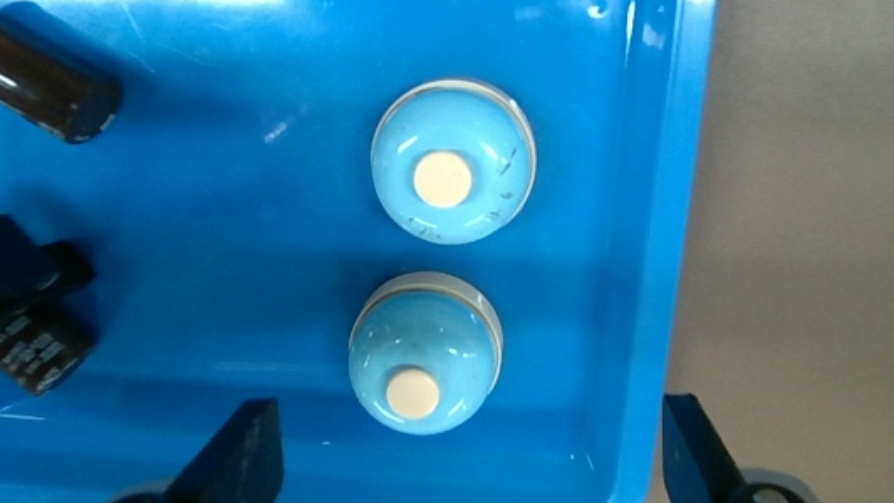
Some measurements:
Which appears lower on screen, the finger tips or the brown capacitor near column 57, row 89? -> the finger tips
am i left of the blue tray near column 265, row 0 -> no
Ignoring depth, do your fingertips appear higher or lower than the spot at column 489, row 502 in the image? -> higher
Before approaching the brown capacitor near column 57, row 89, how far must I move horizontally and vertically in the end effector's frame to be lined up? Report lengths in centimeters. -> 15.7 centimeters to the left, then 8.1 centimeters up
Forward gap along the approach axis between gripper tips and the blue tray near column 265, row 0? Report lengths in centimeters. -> ~10.4 centimeters
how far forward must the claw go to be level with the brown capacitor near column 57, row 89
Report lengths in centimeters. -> ~8.6 centimeters
